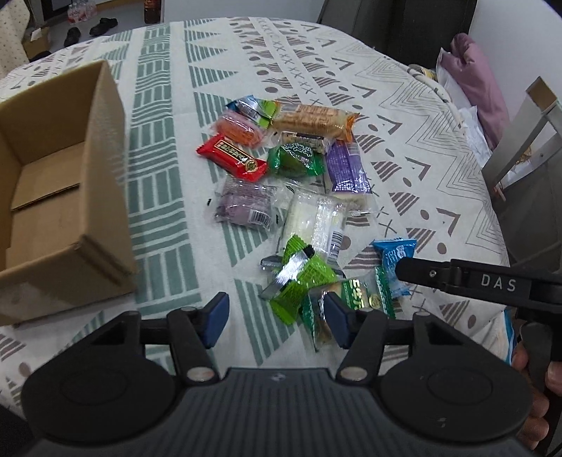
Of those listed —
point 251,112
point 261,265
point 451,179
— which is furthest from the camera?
point 451,179

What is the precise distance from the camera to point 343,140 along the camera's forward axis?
0.873 ft

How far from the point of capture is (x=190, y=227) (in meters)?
0.22

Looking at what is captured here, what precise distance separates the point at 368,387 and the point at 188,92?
362mm

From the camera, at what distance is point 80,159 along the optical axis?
0.22 metres

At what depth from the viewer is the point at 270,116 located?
0.29 meters

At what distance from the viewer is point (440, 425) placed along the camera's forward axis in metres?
0.04

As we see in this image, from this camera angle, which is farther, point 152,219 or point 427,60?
point 427,60

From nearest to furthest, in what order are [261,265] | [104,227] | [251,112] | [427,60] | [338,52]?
[104,227]
[261,265]
[251,112]
[338,52]
[427,60]

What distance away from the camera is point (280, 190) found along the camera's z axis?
0.837 ft

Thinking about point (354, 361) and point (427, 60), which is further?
point (427, 60)

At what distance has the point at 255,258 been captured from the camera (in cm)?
21.9

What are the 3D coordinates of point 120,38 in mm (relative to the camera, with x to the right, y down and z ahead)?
(-328, -411, 355)

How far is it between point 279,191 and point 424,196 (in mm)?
190

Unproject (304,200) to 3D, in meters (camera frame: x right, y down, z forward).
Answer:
(0.025, -0.030, 0.230)

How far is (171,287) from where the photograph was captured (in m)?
0.19

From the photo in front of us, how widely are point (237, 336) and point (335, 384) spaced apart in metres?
0.15

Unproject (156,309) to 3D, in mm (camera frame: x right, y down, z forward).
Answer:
(-94, 58, 184)

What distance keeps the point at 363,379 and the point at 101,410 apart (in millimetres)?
64

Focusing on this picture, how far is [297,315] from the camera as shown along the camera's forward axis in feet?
0.67

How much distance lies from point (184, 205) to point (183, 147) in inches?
2.90

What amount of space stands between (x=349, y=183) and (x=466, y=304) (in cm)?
19.4

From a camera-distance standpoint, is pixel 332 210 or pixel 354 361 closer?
pixel 354 361
